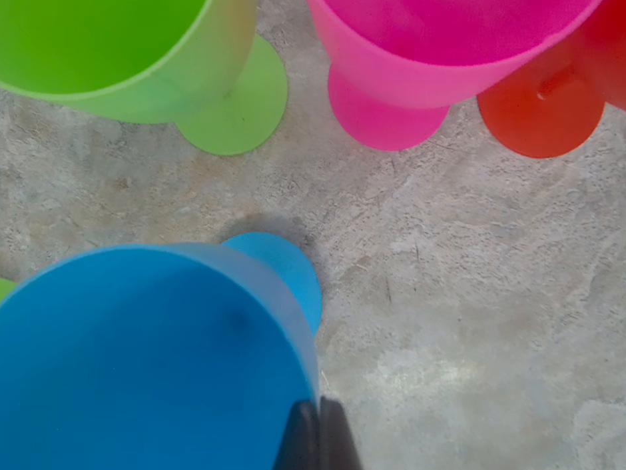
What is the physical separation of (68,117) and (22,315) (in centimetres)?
21.4

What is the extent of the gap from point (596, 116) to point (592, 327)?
4.53 inches

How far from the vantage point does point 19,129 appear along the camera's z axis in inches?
10.95

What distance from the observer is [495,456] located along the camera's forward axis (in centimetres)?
27.3

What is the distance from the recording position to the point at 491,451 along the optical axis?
0.273 meters

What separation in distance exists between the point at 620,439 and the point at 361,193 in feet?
0.638

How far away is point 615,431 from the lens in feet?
0.879

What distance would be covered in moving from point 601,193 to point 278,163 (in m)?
0.192

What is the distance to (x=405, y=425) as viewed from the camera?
0.900ft

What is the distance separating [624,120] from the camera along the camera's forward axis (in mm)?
257

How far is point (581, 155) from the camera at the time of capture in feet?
0.851

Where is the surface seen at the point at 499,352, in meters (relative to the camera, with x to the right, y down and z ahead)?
(0.108, 0.062, 0.269)

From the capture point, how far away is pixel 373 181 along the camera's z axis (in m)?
0.267

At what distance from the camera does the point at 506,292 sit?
0.875 ft

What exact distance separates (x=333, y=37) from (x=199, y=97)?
5.1 cm

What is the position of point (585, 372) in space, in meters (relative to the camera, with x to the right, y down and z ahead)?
(0.156, 0.072, 0.267)

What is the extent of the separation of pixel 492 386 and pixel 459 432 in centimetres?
3.1

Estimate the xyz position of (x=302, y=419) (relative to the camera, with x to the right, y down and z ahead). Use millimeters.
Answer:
(-2, 32, 89)
